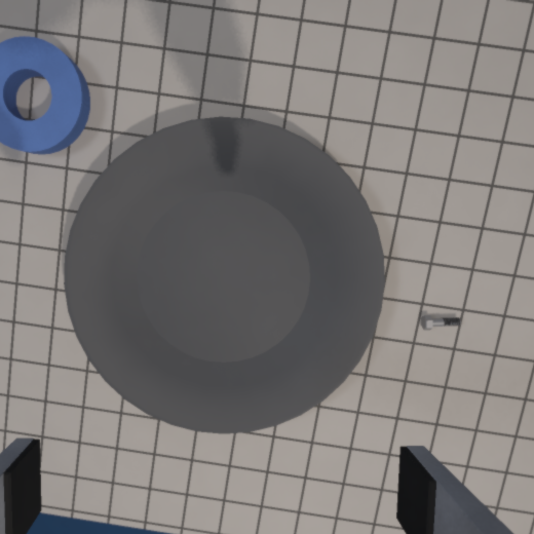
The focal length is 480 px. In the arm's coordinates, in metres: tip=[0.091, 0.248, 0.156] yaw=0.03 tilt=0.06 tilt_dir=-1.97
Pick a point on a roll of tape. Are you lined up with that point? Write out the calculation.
Roll of tape: pixel (6, 83)
Where the gripper would land: (228, 314)
Error right in the picture ≈ -0.146 m
Error up in the picture ≈ 0.153 m
Picture right, in the arm's axes = (cos(yaw), sin(yaw)) = (cos(0.03), sin(0.03)) = (1.000, 0.030)
Picture up, in the arm's axes = (-sin(yaw), cos(yaw)) = (-0.030, 1.000)
Move = error right × picture right + error up × picture up = -0.146 × (1.000, 0.030) + 0.153 × (-0.030, 1.000) = (-0.151, 0.149) m
New position = tip + move = (0.091, 0.248) + (-0.151, 0.149) = (-0.060, 0.397) m
Length of the move = √((-0.151)² + 0.149²) = 0.212 m
Lined up (within 0.02 m)? 0.212 ≥ 0.02, so no
